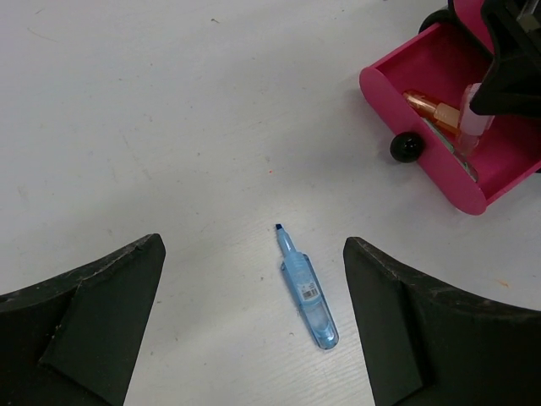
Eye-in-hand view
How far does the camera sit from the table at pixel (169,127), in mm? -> Roughly 341 mm from the viewpoint.
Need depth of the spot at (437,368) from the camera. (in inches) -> That's 3 in.
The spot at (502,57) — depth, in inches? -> 8 in, roughly.
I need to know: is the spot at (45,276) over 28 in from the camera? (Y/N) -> N
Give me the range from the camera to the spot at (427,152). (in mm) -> Depth: 317 mm.
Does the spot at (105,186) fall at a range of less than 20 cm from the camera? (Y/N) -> N
